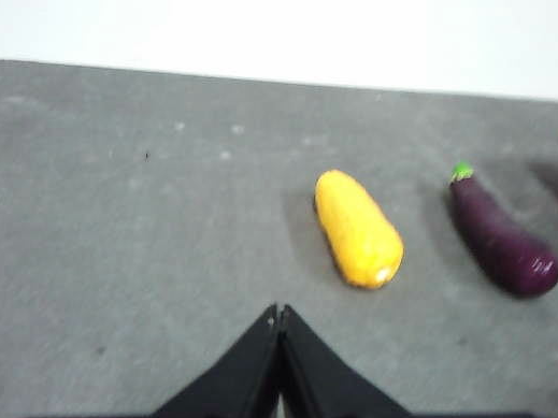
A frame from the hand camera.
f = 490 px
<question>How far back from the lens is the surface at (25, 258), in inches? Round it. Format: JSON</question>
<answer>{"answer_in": 13}</answer>
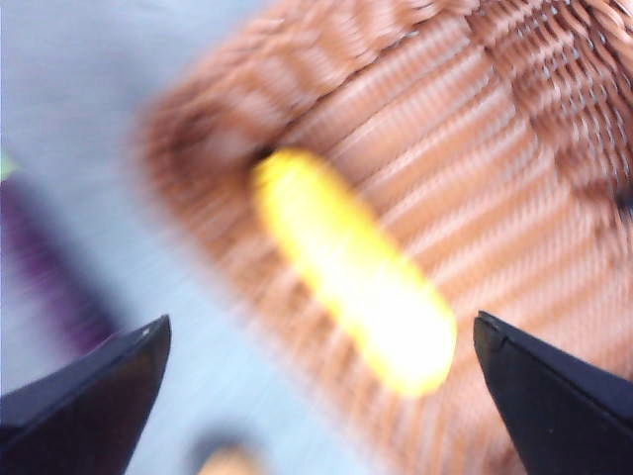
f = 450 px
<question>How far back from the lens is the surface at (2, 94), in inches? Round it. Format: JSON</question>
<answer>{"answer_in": 11}</answer>
